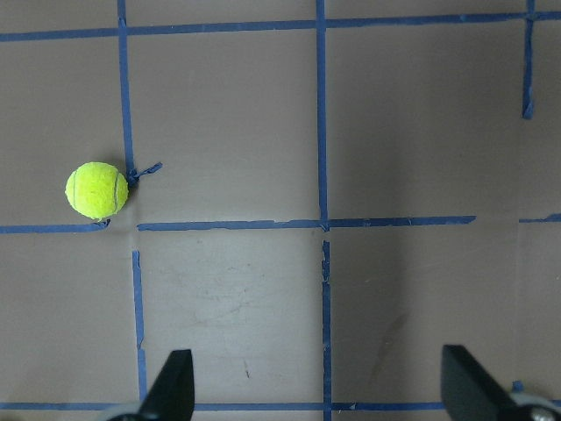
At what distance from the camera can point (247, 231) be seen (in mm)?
506

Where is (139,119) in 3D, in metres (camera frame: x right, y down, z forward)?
(-0.177, -0.110, 0.497)

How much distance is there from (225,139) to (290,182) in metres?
0.096

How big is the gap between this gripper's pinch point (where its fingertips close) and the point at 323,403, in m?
0.413

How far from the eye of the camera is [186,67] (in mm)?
489

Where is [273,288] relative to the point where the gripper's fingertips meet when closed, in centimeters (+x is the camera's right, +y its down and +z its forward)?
(-2.6, 4.0, 35.1)

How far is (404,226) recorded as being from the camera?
49.9cm

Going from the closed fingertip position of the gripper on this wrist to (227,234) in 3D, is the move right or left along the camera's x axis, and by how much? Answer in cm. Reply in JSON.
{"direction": "left", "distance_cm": 8.3}

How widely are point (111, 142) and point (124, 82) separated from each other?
0.075 meters

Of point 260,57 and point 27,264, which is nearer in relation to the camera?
point 260,57

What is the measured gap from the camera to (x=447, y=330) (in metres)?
0.510

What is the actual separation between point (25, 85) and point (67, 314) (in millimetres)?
292

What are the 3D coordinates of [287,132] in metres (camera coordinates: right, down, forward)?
(0.004, -0.093, 0.493)

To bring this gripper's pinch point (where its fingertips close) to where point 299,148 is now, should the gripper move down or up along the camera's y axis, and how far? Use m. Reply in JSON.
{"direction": "up", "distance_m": 0.133}

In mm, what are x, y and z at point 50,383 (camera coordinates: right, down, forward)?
(-309, 230, 533)

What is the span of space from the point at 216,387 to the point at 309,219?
25.0cm

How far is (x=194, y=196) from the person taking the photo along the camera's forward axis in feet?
1.652

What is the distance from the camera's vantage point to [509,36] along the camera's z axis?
0.474 metres

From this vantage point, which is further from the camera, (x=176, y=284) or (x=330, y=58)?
(x=176, y=284)

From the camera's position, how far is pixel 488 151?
488mm

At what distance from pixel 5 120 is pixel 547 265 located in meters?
0.695

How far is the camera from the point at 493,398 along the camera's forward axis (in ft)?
0.363

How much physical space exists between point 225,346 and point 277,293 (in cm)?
9.6

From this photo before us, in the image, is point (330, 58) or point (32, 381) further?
point (32, 381)

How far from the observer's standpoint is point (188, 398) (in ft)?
0.457
